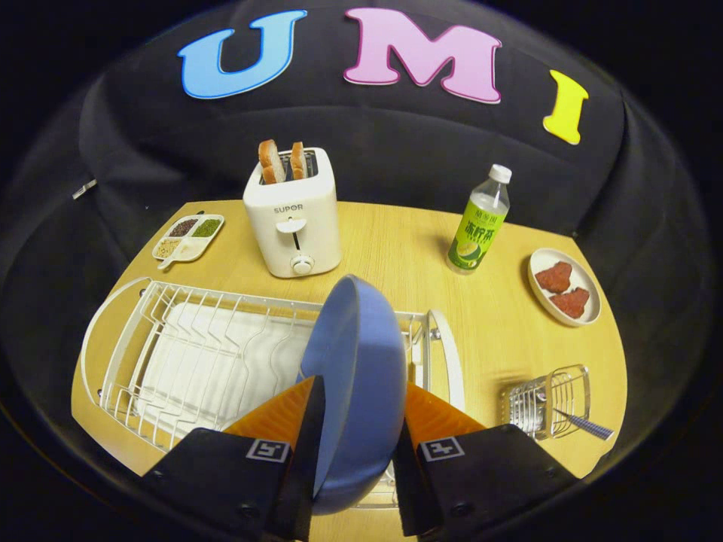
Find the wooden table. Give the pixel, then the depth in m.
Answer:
(395, 248), 0.432 m

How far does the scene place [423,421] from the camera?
0.276 ft

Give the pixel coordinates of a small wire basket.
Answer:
(546, 399)

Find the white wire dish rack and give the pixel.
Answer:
[184, 354]

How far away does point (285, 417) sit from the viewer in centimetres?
8.6

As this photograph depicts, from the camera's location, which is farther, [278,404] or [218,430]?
[218,430]

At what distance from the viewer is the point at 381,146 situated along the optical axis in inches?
18.34

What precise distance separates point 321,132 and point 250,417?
1.765ft

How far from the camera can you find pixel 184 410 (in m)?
0.199

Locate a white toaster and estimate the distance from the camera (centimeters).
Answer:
(294,218), 27.6 centimeters

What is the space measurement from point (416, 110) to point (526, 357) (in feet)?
1.798

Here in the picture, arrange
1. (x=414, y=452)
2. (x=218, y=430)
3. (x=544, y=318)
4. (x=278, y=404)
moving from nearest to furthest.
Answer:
1. (x=414, y=452)
2. (x=278, y=404)
3. (x=218, y=430)
4. (x=544, y=318)

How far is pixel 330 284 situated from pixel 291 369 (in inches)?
6.21

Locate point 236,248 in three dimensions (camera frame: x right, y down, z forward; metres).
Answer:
(-0.231, -0.049, 0.413)

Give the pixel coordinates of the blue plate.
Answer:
(358, 361)

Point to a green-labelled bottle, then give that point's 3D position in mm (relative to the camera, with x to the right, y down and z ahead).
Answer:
[480, 222], at (165, -79, 310)

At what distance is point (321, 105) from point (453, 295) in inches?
18.84

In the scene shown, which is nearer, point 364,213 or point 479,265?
point 479,265

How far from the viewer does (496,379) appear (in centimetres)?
26.2

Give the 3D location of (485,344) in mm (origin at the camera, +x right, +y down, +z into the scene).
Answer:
(176, 117, 303)

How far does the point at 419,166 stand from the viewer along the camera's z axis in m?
0.505

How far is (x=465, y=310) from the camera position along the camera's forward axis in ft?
1.132

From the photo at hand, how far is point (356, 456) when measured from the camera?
0.223ft
